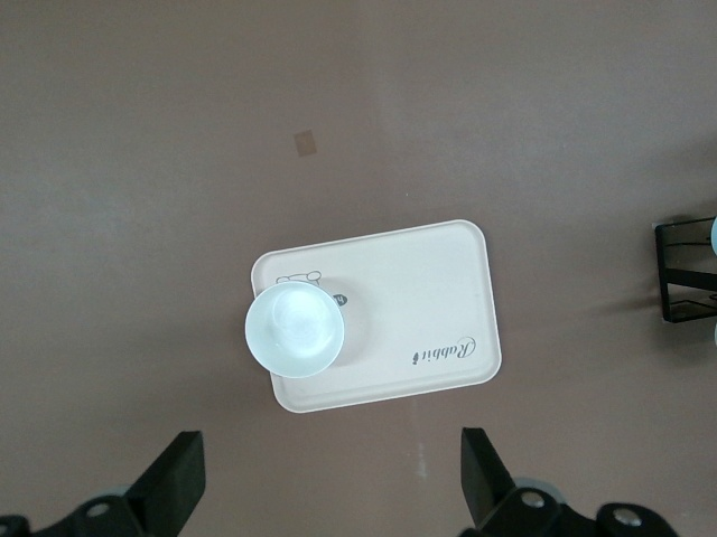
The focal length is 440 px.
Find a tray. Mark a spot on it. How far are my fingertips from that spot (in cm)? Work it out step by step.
Where the fingertips would meet: at (334, 437), depth ≈ 16.4 cm
Tray: at (411, 290), depth ≈ 57.1 cm
Ahead = object depth − fingertip depth = 57.1 − 16.4 = 40.7 cm
Right of the fingertips ≈ 7.5 cm
Down from the fingertips ≈ -4.0 cm
Straight-line distance = √(ahead² + right² + down²) = √(40.7² + 7.5² + (-4.0)²) = 41.6 cm
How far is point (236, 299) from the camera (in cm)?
57.5
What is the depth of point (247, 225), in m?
0.564
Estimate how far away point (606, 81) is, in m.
0.541
